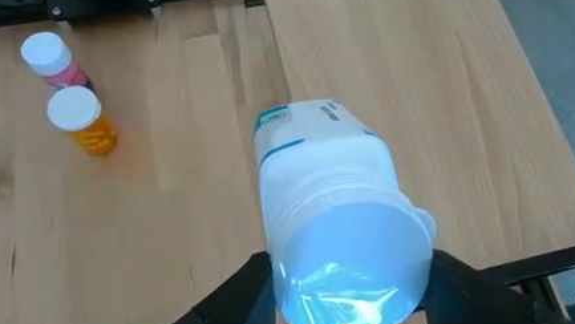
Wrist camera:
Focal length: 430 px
### Width of the orange bottle near (76, 114) please. (Unit: cm) A rough figure will do.
4

### Tell me if the white cap near (45, 53) is wider than 8 centimeters.
No.

### The orange bottle near (76, 114) — real length? (Unit: cm) A rough figure will do.
7

